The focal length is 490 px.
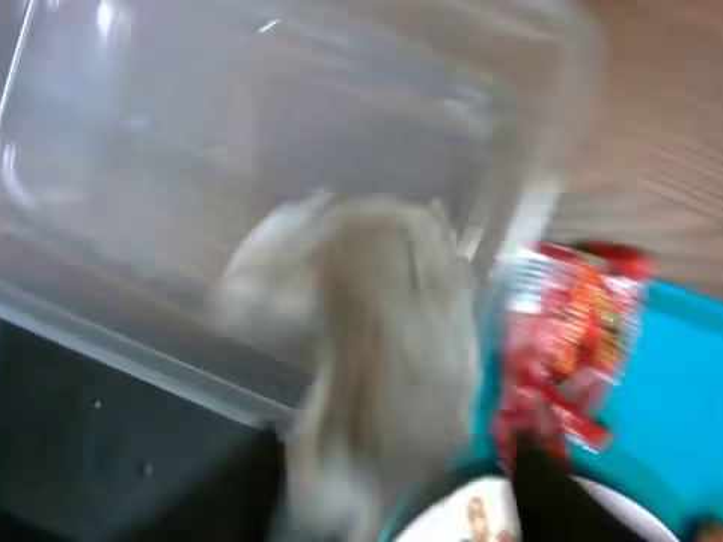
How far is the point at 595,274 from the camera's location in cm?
23.3

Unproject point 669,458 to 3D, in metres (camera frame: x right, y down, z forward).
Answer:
(0.174, 0.106, 0.262)

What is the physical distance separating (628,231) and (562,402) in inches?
4.04

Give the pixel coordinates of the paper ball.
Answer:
(351, 301)

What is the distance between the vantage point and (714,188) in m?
0.253

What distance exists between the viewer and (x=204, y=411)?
1.034 feet

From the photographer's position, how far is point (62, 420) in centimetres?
33.4

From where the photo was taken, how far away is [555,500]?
6.3cm

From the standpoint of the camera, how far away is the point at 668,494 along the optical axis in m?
0.263

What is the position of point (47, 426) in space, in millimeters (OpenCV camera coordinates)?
(-207, 103, 337)

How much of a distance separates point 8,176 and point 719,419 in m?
0.457

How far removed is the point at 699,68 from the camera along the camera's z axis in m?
0.251

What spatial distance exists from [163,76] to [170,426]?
0.718 ft

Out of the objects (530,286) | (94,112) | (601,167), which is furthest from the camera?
(94,112)

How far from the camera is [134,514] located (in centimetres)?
32.9

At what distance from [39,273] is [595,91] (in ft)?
1.176

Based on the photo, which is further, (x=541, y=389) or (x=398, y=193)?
(x=398, y=193)

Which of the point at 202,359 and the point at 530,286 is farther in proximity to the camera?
the point at 202,359
